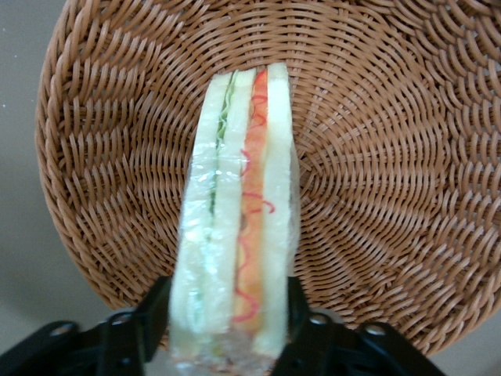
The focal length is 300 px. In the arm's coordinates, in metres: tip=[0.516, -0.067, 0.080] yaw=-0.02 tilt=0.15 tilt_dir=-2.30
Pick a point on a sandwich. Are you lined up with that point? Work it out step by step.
Sandwich: pixel (227, 329)
Going straight down, the gripper lands at: (230, 289)
Offset right in the picture ≈ 0.007 m
Offset up in the picture ≈ 0.013 m, after correcting for the viewing angle (in raw pixels, the point is below the landing spot)
Picture right, in the arm's axes = (cos(yaw), sin(yaw)) = (cos(-0.02), sin(-0.02)) = (1.000, -0.020)
Picture up, in the arm's axes = (-sin(yaw), cos(yaw)) = (0.020, 1.000)
Move = offset right × picture right + offset up × picture up = 0.007 × (1.000, -0.020) + 0.013 × (0.020, 1.000) = (0.007, 0.013) m
Goal = tip + move = (0.516, -0.067) + (0.007, 0.013) = (0.523, -0.054) m
Length of the move = √(0.007² + 0.013²) = 0.015 m
Lined up (within 0.02 m)? 0.015 < 0.02, so yes
